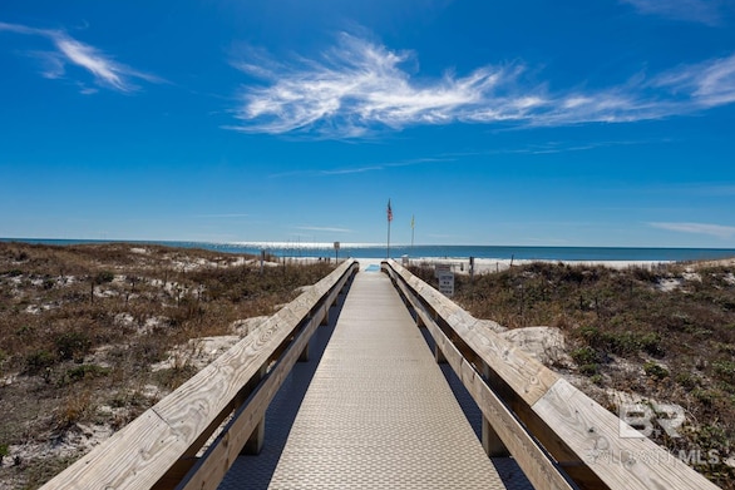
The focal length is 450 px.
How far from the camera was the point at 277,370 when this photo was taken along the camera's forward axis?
13.5ft

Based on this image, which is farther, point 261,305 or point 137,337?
point 261,305

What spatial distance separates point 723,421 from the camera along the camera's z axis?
498 cm

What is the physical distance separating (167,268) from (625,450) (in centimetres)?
2199

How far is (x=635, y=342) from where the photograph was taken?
25.8 ft

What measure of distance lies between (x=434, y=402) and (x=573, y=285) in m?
16.9

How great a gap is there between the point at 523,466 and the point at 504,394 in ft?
2.70

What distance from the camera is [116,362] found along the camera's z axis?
23.1ft

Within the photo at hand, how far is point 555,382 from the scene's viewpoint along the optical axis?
2491 millimetres

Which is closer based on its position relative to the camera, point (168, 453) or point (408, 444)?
point (168, 453)

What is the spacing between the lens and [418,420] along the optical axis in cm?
431

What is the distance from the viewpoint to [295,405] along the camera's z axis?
4687 millimetres

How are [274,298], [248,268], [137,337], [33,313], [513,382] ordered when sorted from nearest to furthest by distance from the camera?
[513,382] < [137,337] < [33,313] < [274,298] < [248,268]

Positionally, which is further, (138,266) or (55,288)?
(138,266)

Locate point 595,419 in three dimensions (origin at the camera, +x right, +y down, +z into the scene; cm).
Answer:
(104, 80, 206)

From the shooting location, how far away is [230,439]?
271 centimetres

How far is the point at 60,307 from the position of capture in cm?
1151

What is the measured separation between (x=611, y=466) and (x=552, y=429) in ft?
1.59

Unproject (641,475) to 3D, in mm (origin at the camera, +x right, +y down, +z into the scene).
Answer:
(1006, 848, 1661)

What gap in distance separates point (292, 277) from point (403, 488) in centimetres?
1731

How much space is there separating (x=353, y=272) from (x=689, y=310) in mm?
14114

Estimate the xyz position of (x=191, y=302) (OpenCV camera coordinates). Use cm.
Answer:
(-494, 162, 1261)

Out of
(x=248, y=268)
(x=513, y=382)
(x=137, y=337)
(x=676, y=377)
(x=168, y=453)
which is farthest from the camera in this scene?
(x=248, y=268)
